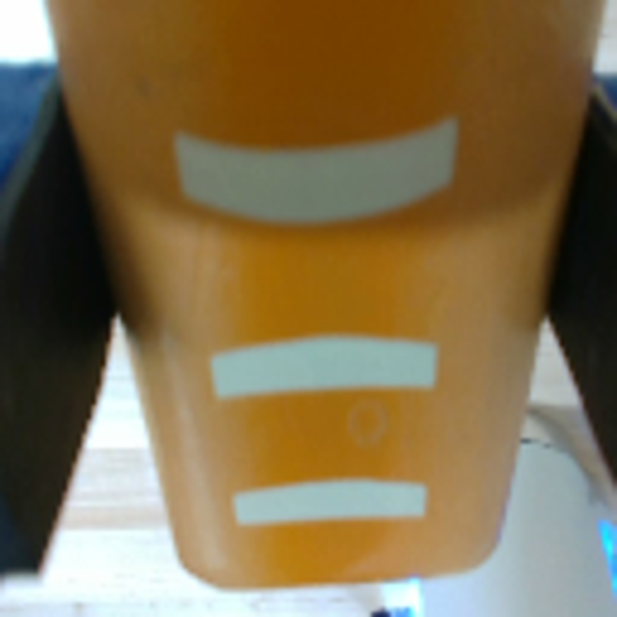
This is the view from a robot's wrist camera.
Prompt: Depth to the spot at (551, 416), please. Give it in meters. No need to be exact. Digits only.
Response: 0.43

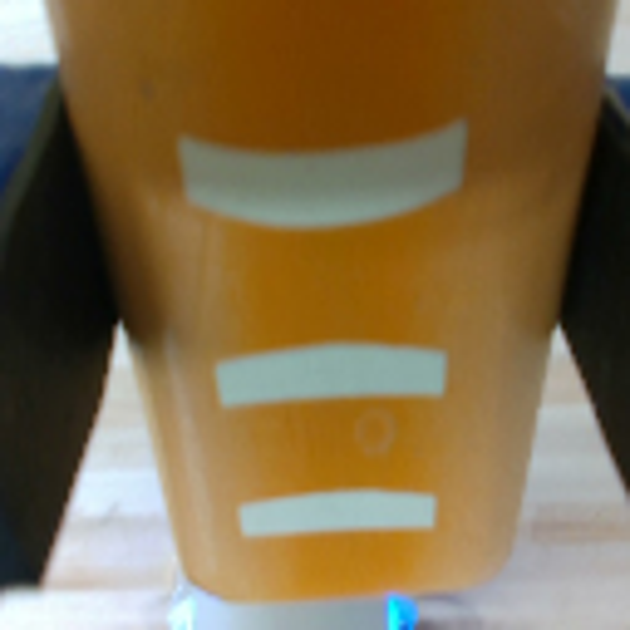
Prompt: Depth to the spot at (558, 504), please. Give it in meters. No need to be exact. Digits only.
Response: 0.43

